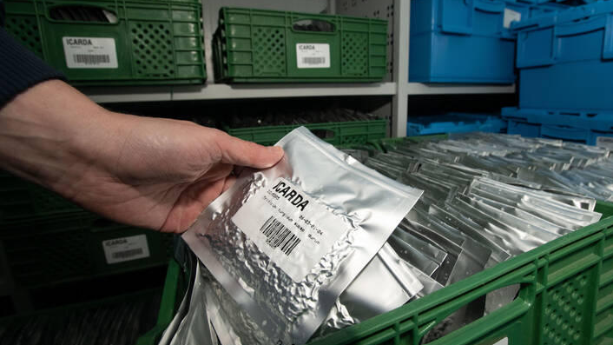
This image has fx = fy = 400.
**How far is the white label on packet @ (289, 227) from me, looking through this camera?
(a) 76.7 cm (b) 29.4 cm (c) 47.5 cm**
(b) 29.4 cm

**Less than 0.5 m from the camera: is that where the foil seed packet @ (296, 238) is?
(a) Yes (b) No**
(a) Yes

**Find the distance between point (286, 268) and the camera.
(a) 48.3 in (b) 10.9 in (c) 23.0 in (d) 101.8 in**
(b) 10.9 in

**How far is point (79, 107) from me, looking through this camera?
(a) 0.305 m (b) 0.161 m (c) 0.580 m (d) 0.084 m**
(a) 0.305 m

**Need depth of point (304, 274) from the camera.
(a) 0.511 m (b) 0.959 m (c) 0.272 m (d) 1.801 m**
(c) 0.272 m

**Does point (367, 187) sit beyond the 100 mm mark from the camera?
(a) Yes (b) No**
(a) Yes

